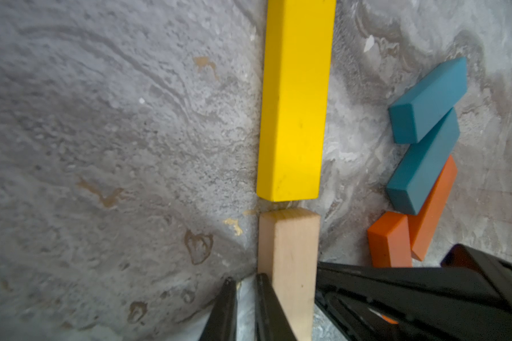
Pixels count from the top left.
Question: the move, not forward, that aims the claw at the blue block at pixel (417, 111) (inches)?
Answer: 4.6in to the right and 2.5in up to line up with the blue block at pixel (417, 111).

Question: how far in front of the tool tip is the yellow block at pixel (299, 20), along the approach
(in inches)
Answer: It's 1.4in.

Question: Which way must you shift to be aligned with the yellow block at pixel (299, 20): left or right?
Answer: Right, I think.

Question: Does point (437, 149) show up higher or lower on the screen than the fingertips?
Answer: In the picture, point (437, 149) appears higher than the fingertips.

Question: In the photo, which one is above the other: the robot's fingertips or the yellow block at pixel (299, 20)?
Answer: In the photo, the yellow block at pixel (299, 20) is above the robot's fingertips.

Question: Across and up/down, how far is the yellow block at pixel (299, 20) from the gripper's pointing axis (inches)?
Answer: To center the yellow block at pixel (299, 20) on the tool axis, the gripper moves 0.9in to the right and 4.2in up.

